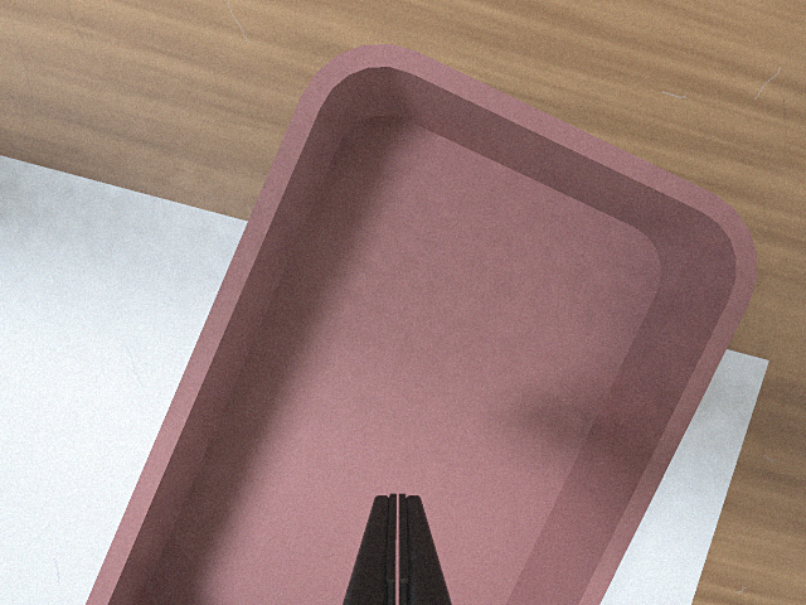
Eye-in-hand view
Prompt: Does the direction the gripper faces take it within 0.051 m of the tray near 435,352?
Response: yes

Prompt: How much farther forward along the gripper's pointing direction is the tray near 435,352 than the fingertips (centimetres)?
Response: 7.4 cm

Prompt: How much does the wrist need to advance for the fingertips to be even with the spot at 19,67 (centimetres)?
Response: 7.8 cm

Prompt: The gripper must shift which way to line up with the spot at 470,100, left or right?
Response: right

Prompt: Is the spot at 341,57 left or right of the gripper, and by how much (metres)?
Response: left by 0.018 m

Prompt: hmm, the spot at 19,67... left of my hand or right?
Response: left

